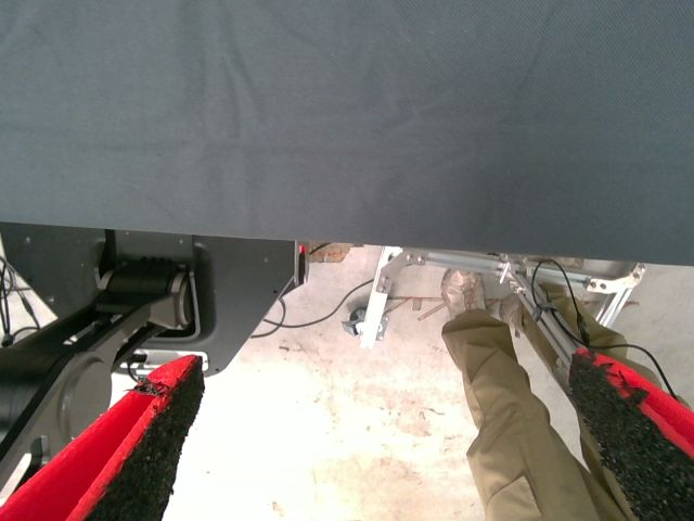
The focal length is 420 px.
The spot at pixel 336,471 sits 165.8 cm from the camera.
The spot at pixel 419,314 sits 132.7 cm from the camera.
The spot at pixel 141,90 sits 20.7 cm from the camera.
The spot at pixel 52,367 sits 48.4 cm from the camera.
The spot at pixel 399,407 sits 150.7 cm from the camera.
The spot at pixel 172,435 sits 7.9 cm from the camera.
